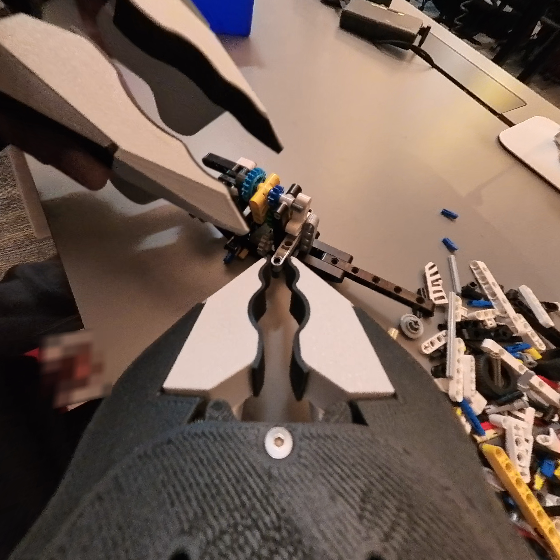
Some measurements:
Measure the straight-line distance from the long black perforated beam at x=379, y=280 to point x=320, y=375. Answer in mm. 120
Measure the straight-line distance from point x=397, y=15 to point x=540, y=330. Answer in mm. 525
Measure the straight-line distance from point x=226, y=194 to point x=498, y=11. Answer in mm. 2248
Measure the straight-line distance from point x=503, y=286 to point x=436, y=386. Answer in mm. 214
Give me the depth of the long black perforated beam at x=379, y=280. Answer in mm. 168
Give me the range from the camera to point x=498, y=11. Answer in mm. 1303
Tell me the distance from the viewpoint to point x=436, y=386. Answer in mm. 65
Let me know the depth of point x=320, y=375. Answer in mm. 68
